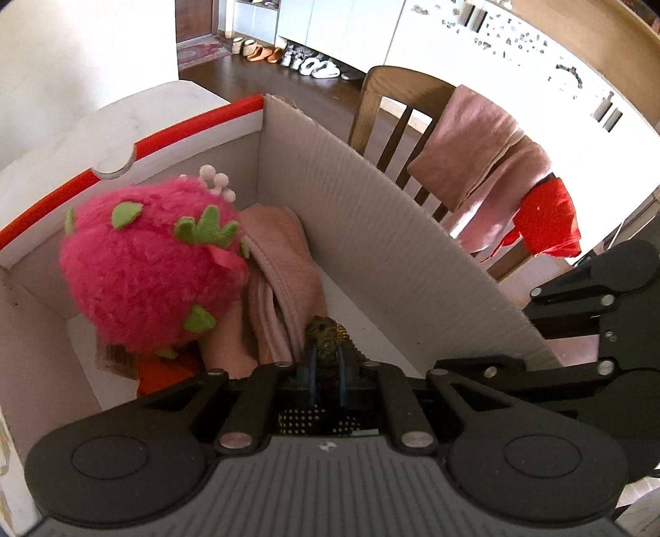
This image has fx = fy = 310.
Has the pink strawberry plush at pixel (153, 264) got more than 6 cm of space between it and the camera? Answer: Yes
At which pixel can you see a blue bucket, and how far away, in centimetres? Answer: Not in view
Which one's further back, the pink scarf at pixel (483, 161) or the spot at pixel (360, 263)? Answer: The pink scarf at pixel (483, 161)
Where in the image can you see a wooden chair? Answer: (413, 87)
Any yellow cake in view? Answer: No
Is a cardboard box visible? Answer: Yes
